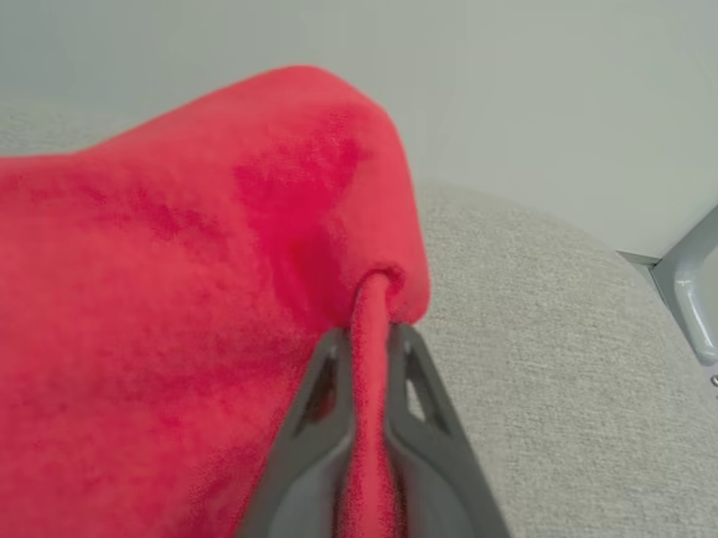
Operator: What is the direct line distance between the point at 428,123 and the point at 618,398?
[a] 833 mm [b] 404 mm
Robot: b
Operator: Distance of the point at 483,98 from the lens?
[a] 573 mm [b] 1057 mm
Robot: a
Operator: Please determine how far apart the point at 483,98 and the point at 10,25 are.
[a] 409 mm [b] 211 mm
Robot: a
